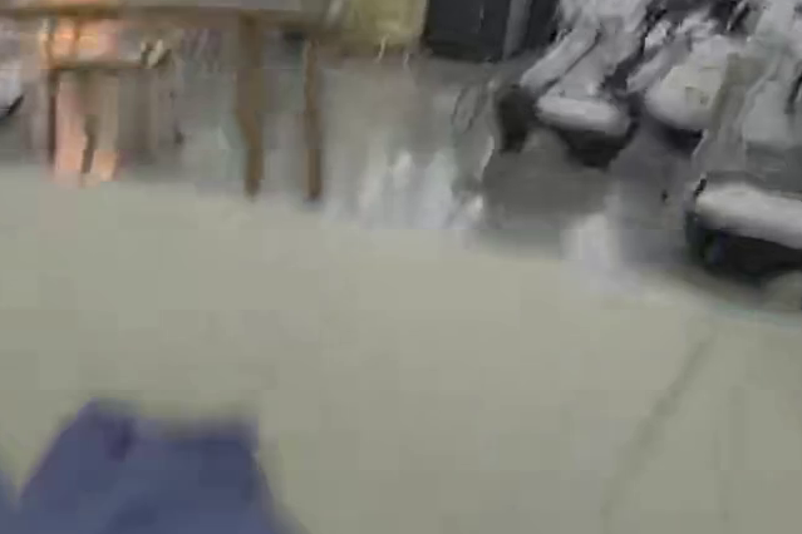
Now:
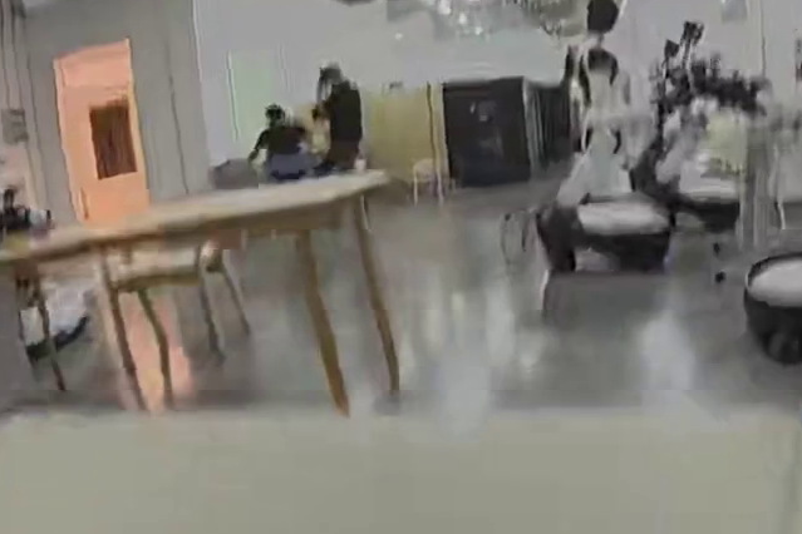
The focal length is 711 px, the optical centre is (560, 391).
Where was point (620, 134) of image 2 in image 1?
[601, 34]
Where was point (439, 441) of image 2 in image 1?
[333, 241]
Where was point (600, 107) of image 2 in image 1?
[588, 0]
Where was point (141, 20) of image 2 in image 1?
out of view
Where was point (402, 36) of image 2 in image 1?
out of view
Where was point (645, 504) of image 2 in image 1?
[532, 338]
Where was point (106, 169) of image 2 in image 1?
out of view
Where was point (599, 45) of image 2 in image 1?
out of view
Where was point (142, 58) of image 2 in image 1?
out of view
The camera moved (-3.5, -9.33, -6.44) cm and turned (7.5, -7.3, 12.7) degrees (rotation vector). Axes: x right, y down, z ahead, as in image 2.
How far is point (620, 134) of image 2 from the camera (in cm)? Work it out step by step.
Same point in image 1: (601, 34)
Lens distortion: too large to triangulate
Estimated depth ≈ 365.7 cm
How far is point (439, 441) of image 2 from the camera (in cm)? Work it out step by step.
Same point in image 1: (333, 241)
Lens distortion: too large to triangulate
Estimated depth ≈ 101.6 cm
